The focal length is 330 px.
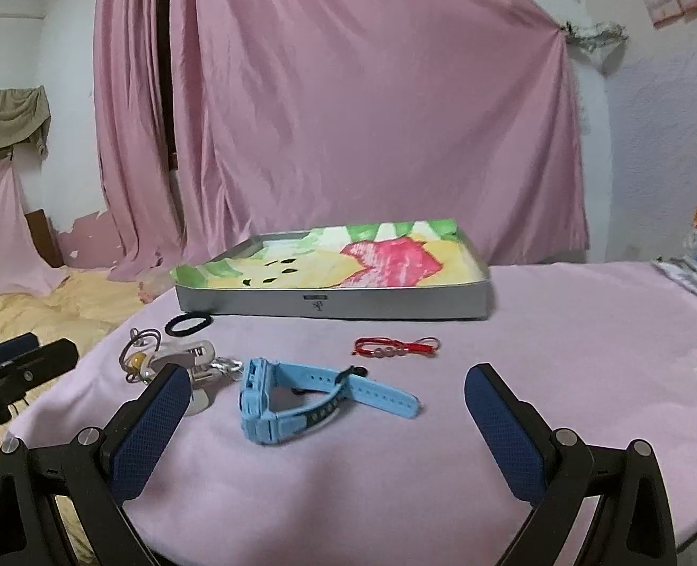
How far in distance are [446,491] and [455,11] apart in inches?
51.05

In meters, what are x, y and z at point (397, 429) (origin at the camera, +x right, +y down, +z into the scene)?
(0.031, 0.089, 0.185)

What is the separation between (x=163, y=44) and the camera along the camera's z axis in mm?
1040

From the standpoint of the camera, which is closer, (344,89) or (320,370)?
(320,370)

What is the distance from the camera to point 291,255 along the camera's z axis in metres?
0.511

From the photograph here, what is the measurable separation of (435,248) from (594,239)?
115.1 cm

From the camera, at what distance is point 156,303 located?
382mm

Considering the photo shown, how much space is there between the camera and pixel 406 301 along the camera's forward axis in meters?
0.288

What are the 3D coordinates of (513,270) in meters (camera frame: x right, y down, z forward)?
(0.218, -0.015, 0.392)

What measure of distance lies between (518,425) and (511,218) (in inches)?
43.55

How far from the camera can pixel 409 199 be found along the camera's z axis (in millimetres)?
1076

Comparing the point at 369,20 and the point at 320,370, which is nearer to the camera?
the point at 320,370

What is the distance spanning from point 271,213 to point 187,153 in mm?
431

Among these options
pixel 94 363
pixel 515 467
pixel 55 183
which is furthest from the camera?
pixel 55 183

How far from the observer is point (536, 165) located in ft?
3.116

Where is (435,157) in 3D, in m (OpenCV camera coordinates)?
(0.302, -0.423, 1.022)

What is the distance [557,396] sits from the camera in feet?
0.602

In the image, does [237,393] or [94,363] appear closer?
[237,393]

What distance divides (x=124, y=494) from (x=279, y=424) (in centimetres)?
12.0

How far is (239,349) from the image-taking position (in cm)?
27.7

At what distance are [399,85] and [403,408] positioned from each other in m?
1.085

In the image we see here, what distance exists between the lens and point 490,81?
2.940ft

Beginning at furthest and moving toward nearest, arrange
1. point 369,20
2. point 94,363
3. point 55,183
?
point 55,183, point 369,20, point 94,363
